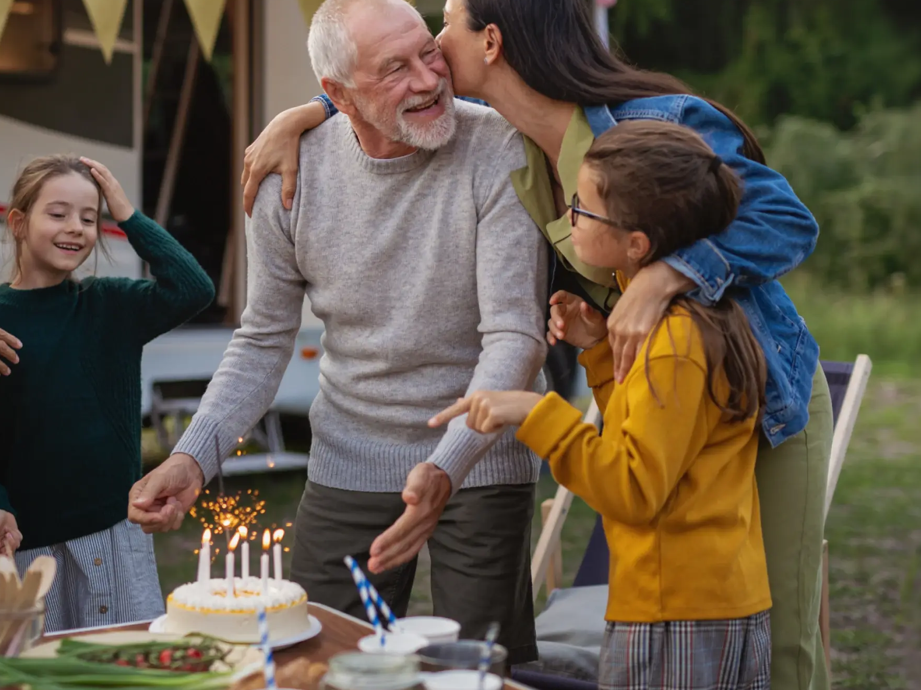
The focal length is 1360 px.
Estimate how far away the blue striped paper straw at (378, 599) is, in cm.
171.1
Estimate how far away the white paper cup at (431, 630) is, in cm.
172.0
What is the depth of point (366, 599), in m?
1.669
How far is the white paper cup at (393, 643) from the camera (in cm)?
164.6
